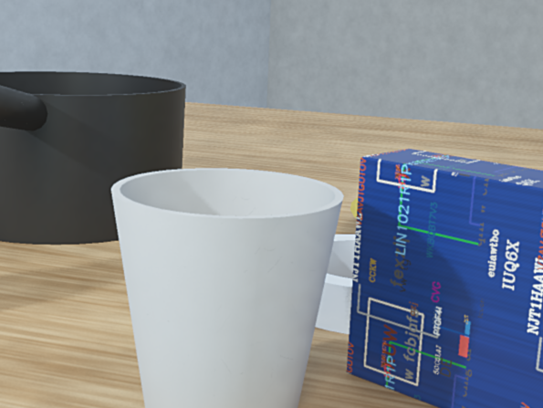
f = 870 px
distance from the cup at pixel 224,288 to the pot at pixel 66,150 (cm): 27.6
the cup at pixel 224,288 distance from lens (cm): 29.4
the surface at 186,131 → the surface at 342,230 length (cm): 46.4
the pot at pixel 66,150 z distance from camera (cm): 53.9
farther item, the surface at 451,241 vs the surface at 186,131: surface at 186,131
